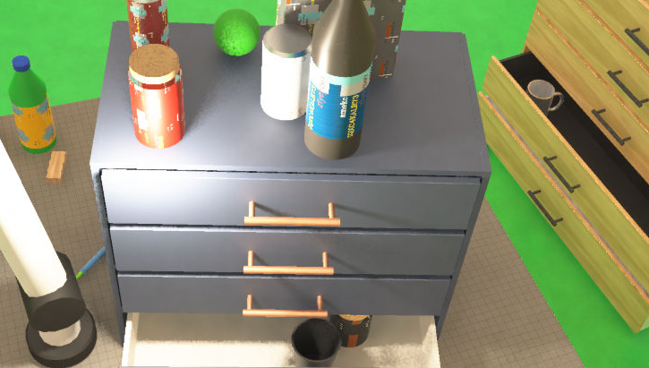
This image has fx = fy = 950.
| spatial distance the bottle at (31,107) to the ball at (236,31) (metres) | 0.6 |
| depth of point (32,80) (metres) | 1.7 |
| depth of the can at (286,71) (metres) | 1.2 |
